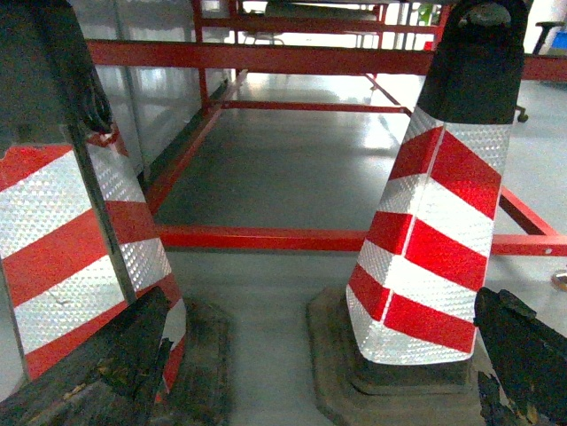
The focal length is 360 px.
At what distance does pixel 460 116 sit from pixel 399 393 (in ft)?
1.565

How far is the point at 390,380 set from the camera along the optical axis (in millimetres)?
634

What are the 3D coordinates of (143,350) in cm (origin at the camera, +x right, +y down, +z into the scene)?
(-3.5, 3.1, 8.5)

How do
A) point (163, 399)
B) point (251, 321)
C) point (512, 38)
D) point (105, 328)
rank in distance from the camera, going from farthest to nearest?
point (251, 321), point (163, 399), point (512, 38), point (105, 328)

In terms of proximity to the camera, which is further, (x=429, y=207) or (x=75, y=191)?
(x=429, y=207)

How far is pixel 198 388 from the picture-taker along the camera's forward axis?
608 millimetres

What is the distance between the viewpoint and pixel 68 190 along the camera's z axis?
0.368 metres

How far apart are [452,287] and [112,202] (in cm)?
49.8

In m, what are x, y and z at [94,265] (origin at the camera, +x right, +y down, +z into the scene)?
(-0.225, 0.051, 0.407)

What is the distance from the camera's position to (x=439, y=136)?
46.6 centimetres

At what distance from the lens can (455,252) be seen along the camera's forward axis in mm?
533

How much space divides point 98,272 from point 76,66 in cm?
22.2

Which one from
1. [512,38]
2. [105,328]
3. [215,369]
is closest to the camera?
[105,328]

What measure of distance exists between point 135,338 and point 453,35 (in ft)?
1.673

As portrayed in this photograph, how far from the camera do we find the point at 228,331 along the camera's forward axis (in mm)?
732

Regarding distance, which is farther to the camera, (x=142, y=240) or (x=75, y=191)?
(x=142, y=240)

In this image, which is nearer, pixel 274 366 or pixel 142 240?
pixel 142 240

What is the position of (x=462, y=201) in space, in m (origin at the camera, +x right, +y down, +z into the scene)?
(0.239, -0.027, 0.500)

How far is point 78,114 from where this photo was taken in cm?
35.3

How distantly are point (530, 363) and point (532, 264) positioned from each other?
1180 mm

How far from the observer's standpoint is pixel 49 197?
36.7 cm

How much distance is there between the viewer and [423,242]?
525 millimetres

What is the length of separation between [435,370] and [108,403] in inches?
26.67
